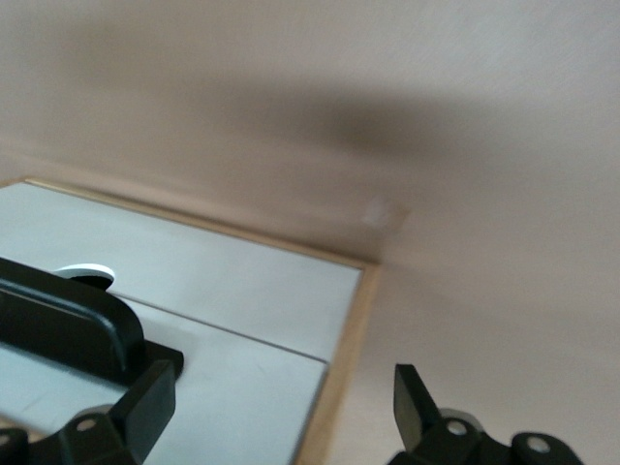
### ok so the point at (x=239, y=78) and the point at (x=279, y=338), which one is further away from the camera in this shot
the point at (x=239, y=78)

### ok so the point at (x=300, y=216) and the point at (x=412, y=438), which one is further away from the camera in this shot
the point at (x=300, y=216)

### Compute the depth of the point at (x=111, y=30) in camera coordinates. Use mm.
276 millimeters

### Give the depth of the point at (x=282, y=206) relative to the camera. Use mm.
292 millimeters

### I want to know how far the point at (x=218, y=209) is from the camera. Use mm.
310 millimeters

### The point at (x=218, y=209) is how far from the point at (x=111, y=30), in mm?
153 millimeters

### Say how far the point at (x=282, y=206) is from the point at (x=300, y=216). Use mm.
16 millimeters

